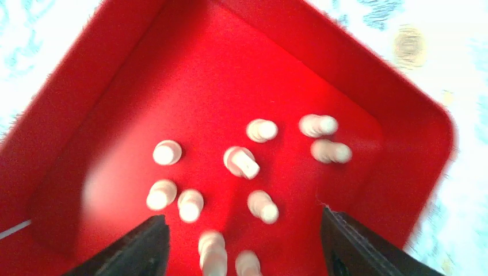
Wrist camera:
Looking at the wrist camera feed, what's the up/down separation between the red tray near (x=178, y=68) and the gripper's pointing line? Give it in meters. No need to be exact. 0.05 m up
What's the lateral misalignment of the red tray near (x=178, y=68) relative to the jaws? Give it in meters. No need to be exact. 0.05 m to the left
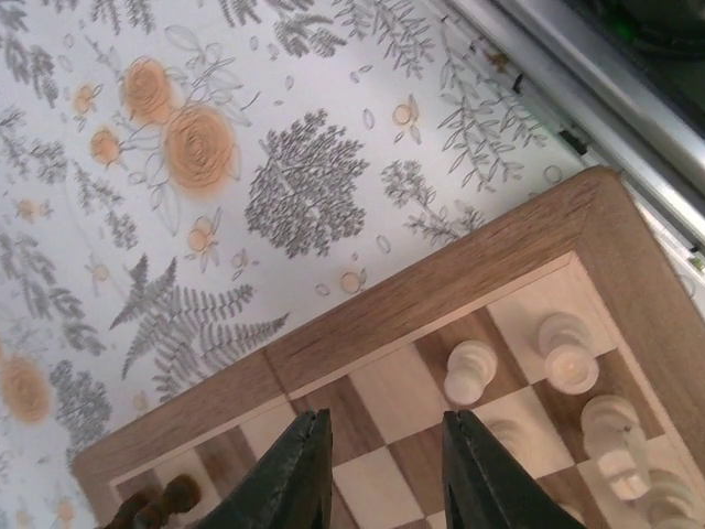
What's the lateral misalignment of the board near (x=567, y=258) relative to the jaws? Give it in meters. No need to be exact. 0.06 m to the right
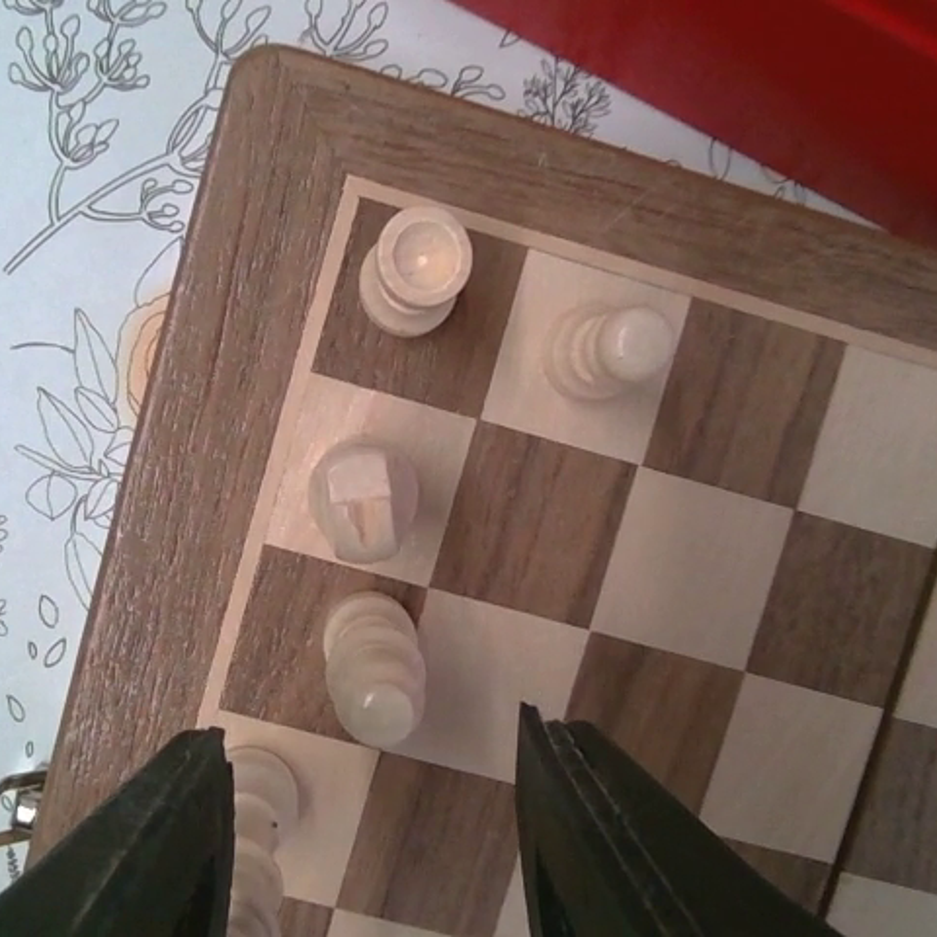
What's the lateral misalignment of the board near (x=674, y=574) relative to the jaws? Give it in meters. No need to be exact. 0.05 m to the right
